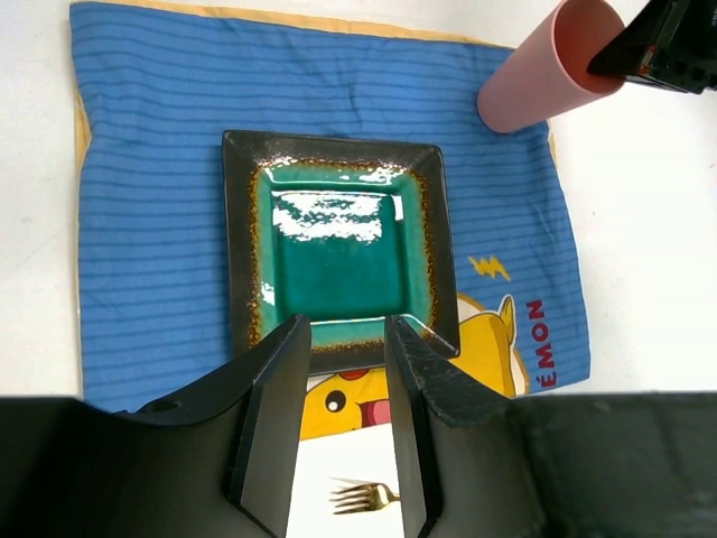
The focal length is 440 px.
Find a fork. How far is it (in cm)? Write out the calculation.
Position in the image: (372, 495)
Endpoints: (363, 483), (366, 510)
Span in the image = sqrt((366 - 363)^2 + (510 - 483)^2) = 27 px
Real span ≈ 2.4 cm
Depth = focal length * real span / span in the image = 440 * 2.4 / 27 = 39.1 cm
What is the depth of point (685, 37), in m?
0.305
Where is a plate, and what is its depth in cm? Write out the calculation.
Position in the image: (340, 230)
Endpoints: (335, 139), (347, 369)
Span in the image = sqrt((347 - 335)^2 + (369 - 139)^2) = 230 px
Real span ≈ 20.3 cm
Depth = focal length * real span / span in the image = 440 * 20.3 / 230 = 38.8 cm
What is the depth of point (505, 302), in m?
0.455
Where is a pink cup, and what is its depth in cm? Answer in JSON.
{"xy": [543, 81], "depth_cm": 36.9}
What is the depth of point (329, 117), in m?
0.407
